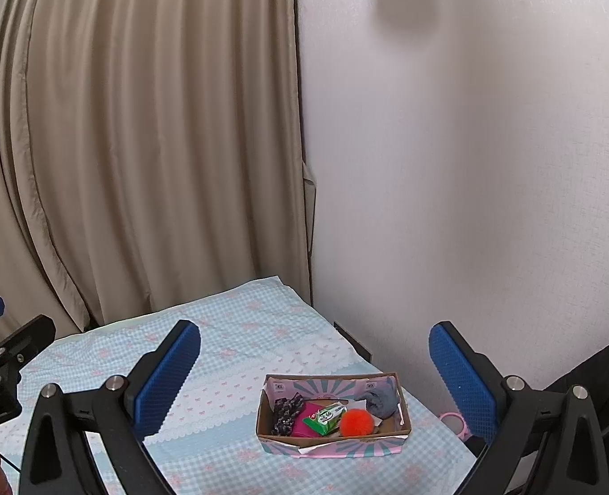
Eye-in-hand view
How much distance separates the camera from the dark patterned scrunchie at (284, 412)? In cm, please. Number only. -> 54.5
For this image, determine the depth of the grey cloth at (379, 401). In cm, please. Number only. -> 52.2
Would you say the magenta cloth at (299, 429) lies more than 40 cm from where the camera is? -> yes
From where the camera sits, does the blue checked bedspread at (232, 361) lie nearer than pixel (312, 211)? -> yes
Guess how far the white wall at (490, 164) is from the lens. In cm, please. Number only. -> 46.0
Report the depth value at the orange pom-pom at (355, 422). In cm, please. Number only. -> 46.7
